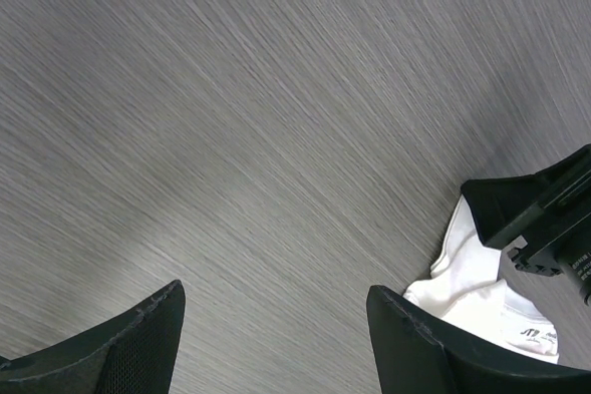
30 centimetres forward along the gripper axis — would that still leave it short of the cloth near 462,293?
No
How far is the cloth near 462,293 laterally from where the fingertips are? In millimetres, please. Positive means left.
-179
